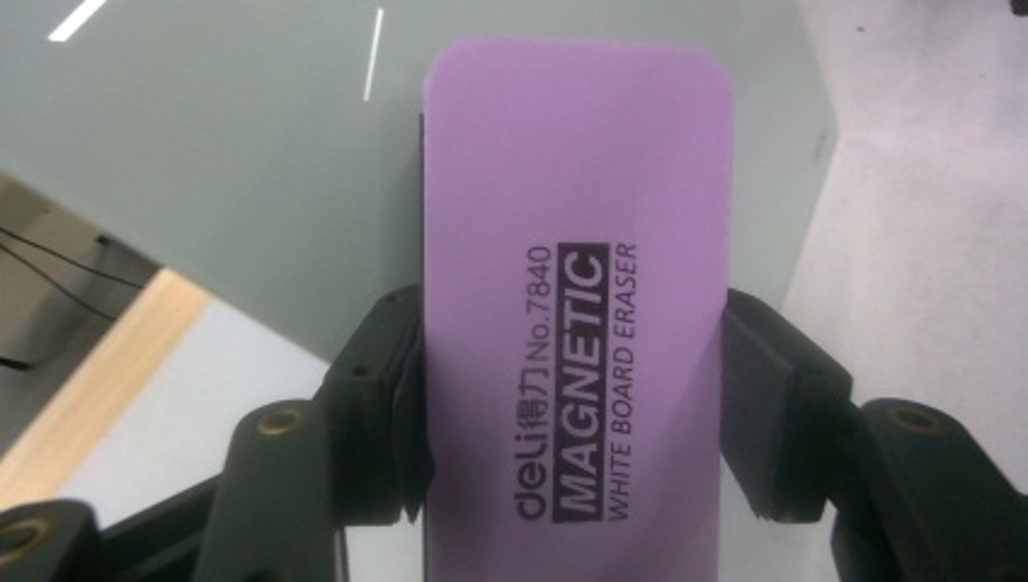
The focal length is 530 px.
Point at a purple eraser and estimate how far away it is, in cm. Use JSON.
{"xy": [580, 129], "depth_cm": 8.6}
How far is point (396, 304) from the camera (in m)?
0.09
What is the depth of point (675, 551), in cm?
8.7
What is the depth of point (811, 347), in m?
0.08
